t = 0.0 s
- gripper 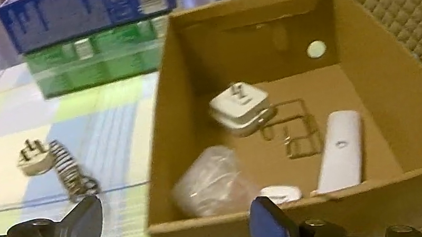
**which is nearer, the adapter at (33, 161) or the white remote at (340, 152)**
Looks like the white remote.

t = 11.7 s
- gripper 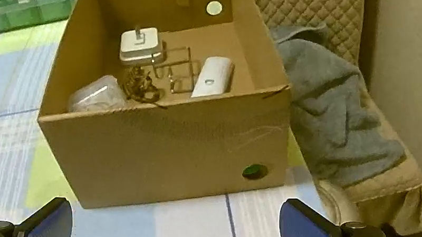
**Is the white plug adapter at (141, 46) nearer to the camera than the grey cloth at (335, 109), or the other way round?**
The white plug adapter sits closer.

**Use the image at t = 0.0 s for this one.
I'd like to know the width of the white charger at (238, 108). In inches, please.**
I'd say 2.6 inches.

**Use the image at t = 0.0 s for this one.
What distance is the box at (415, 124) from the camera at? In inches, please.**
It's roughly 11.5 inches from the lens.

